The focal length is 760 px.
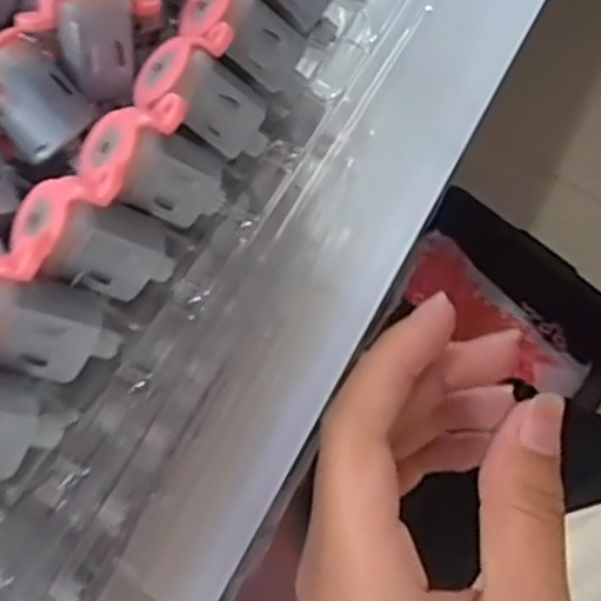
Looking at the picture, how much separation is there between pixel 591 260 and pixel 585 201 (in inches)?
4.78

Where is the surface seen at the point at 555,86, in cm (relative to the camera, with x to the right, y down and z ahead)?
(41.6, -35.9, 130.3)

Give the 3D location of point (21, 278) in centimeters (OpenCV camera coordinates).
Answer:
(-5.1, -0.4, 13.5)

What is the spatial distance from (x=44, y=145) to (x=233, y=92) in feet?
0.15

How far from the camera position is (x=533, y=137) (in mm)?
1379

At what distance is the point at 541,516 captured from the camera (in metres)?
0.20

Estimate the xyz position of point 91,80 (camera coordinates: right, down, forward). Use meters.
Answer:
(-0.048, -0.051, 0.167)

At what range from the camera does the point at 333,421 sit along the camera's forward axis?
20.0 cm

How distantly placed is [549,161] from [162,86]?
134.9 cm

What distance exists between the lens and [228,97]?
6.70 inches

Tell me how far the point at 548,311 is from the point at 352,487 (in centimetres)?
111.8

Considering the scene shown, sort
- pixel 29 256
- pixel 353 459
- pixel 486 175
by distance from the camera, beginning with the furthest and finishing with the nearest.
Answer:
pixel 486 175
pixel 353 459
pixel 29 256

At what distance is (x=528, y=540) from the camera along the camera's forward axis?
194 mm

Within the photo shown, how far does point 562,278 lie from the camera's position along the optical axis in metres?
1.20

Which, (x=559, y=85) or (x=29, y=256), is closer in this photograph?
(x=29, y=256)

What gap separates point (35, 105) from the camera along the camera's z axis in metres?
0.15

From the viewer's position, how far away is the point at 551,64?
127.1 centimetres

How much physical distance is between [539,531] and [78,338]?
0.391 ft

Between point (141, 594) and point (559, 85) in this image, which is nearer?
point (141, 594)

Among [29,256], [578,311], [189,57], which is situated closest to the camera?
[29,256]

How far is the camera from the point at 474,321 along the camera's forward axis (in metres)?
1.21

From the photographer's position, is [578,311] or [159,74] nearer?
[159,74]

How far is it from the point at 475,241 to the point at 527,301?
125mm
